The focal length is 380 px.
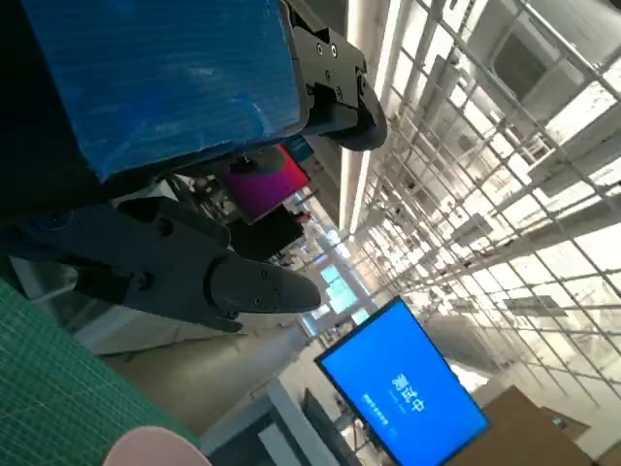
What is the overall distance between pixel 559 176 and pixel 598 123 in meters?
0.64

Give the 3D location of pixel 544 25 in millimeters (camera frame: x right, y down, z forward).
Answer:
(1466, -1305, 2344)

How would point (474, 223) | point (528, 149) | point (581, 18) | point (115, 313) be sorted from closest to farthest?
point (115, 313), point (581, 18), point (528, 149), point (474, 223)

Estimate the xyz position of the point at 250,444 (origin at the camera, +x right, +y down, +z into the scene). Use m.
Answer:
(-0.160, 0.570, 1.033)

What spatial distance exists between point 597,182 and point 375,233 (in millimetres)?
3113

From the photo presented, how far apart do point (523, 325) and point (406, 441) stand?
4373mm

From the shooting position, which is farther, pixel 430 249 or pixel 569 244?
pixel 430 249

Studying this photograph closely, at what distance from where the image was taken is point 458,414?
120.3 cm

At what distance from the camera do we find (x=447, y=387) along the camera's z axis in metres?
1.19

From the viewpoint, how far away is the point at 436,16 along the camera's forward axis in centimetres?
312.0

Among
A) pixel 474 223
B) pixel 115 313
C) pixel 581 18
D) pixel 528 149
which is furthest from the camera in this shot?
pixel 474 223

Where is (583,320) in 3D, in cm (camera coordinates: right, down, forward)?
(286.5, 89.1, 393.2)

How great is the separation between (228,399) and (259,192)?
1240 mm

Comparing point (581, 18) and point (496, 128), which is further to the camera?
point (496, 128)

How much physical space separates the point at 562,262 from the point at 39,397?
4.41m

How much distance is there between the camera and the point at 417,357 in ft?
3.83

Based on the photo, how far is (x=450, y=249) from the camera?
517.7cm

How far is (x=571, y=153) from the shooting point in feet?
9.30

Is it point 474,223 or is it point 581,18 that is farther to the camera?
point 474,223

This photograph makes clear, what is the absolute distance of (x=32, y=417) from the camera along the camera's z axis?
1.101ft

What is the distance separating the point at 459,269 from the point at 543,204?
206.3cm

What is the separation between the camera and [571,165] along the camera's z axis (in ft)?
9.25

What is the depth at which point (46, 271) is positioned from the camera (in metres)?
1.34
